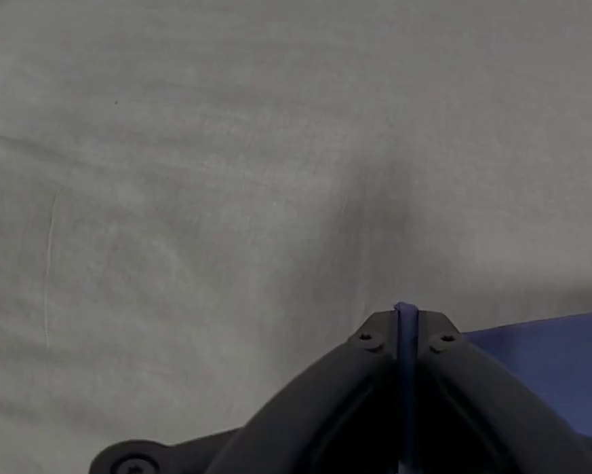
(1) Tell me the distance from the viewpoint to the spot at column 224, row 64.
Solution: 308 mm
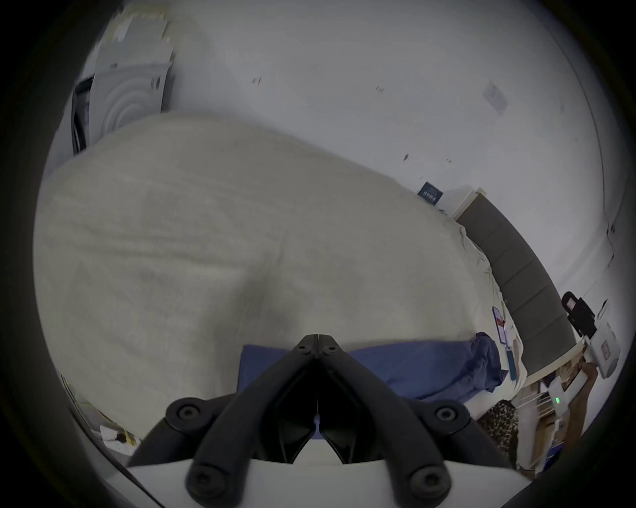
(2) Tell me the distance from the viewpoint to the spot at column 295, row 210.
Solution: 409 mm
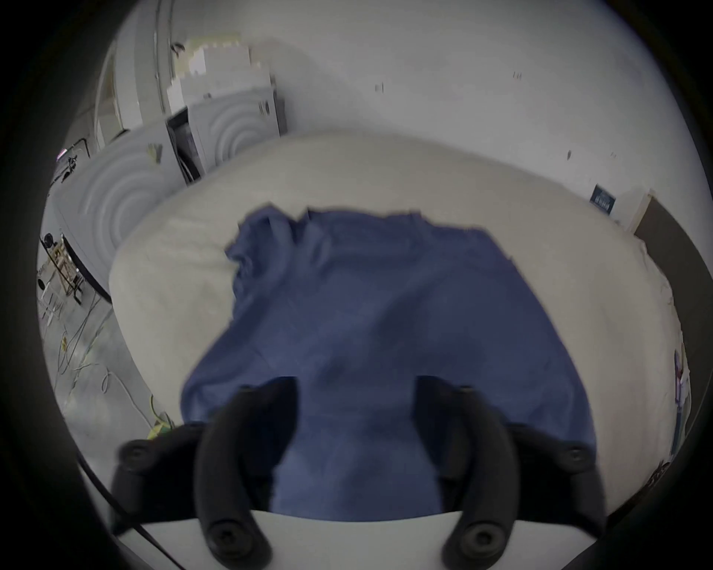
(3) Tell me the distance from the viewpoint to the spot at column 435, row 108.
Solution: 714 mm
